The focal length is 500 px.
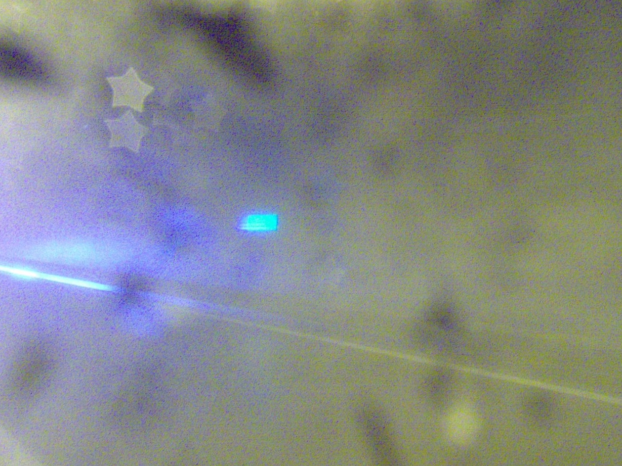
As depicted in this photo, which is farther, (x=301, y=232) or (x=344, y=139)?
(x=301, y=232)

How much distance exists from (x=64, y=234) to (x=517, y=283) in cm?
1560

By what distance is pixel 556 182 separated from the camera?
19.1 feet

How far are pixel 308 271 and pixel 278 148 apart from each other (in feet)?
7.71

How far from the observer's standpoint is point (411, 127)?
730 cm

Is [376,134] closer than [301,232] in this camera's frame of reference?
Yes

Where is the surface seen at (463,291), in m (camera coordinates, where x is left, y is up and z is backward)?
(-2.03, -0.75, -6.58)

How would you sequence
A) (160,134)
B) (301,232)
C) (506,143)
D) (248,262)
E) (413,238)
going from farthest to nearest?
(160,134)
(248,262)
(301,232)
(413,238)
(506,143)

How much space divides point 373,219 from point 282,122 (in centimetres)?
267

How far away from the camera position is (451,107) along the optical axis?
6.76 meters

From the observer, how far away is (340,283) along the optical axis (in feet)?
27.1

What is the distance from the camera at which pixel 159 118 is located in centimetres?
1218

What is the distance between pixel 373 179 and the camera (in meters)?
7.89

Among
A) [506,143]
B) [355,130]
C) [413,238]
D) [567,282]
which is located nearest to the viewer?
[567,282]

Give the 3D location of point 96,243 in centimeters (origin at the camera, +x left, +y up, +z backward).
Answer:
(622, -29, -1544)

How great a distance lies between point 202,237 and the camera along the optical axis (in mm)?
11347

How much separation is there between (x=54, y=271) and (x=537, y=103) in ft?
48.6

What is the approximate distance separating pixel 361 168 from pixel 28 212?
54.9 ft

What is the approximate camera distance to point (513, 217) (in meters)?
6.21

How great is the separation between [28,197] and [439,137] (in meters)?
18.3

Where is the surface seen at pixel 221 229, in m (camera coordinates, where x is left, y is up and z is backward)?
(1.85, 0.08, -10.88)

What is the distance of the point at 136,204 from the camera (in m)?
13.8

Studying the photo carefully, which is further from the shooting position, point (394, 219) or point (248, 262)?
point (248, 262)
